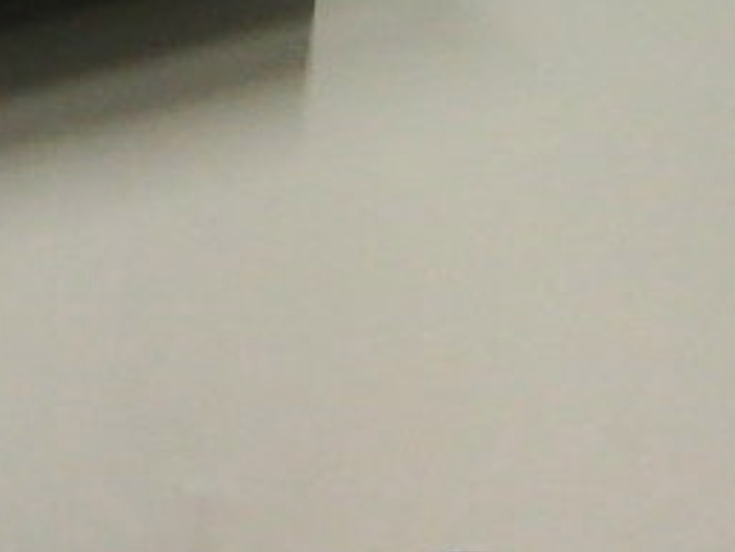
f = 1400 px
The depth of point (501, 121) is 600mm.
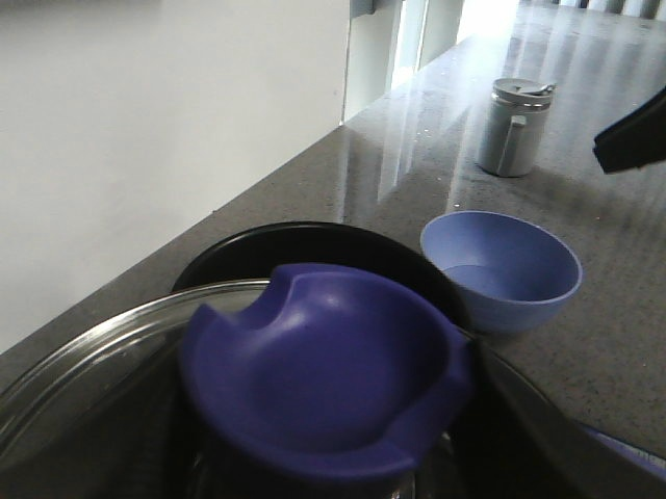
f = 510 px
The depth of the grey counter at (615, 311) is 533mm.
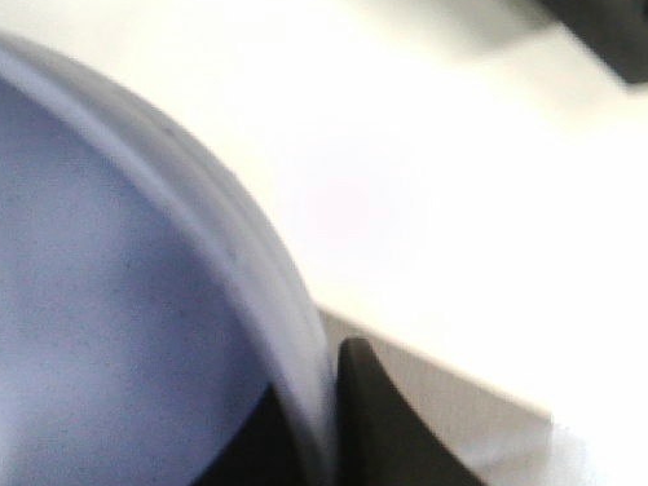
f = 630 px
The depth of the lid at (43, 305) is 166mm.
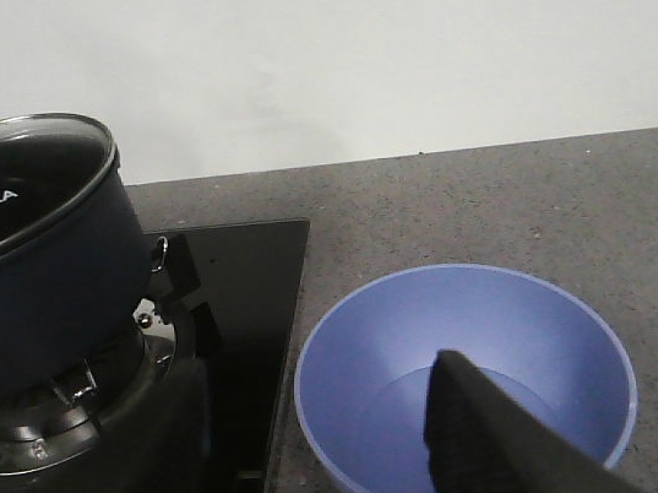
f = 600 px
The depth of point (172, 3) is 521mm.
